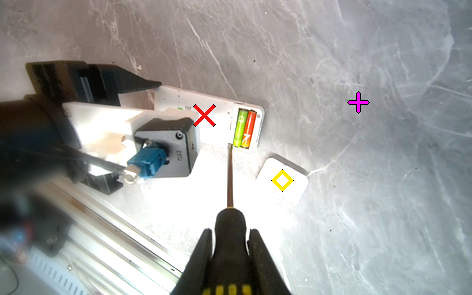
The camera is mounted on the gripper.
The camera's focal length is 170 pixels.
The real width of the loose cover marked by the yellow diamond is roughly 3.6 cm.
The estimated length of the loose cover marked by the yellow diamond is 5.8 cm.
